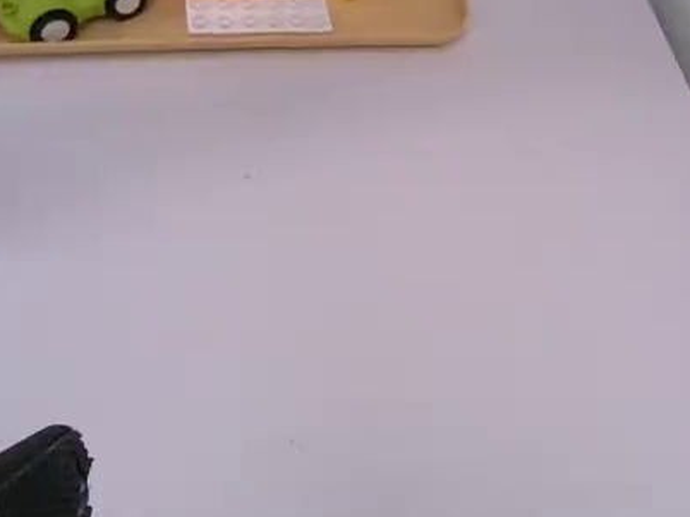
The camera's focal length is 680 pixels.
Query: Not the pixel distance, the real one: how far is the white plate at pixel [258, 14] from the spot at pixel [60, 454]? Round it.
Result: About 41 cm apart.
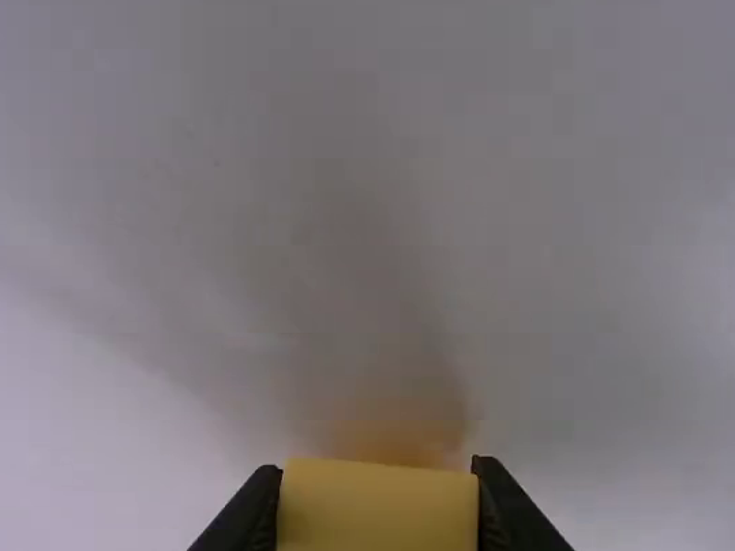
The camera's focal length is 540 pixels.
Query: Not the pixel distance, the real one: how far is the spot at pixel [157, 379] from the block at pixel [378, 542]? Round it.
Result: About 5 cm apart.
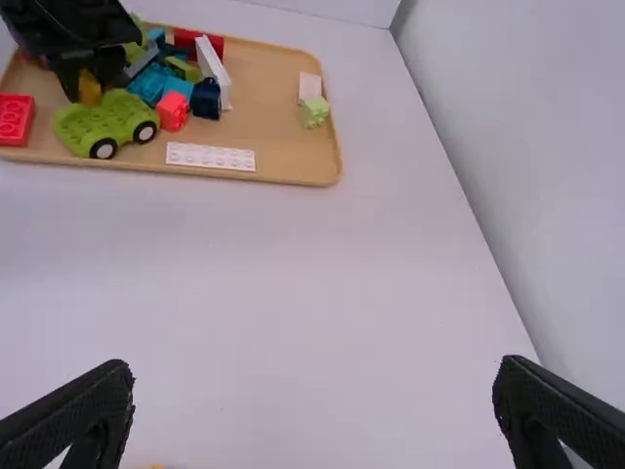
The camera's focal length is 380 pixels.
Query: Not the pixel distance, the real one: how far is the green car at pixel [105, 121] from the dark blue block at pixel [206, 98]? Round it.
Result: About 11 cm apart.
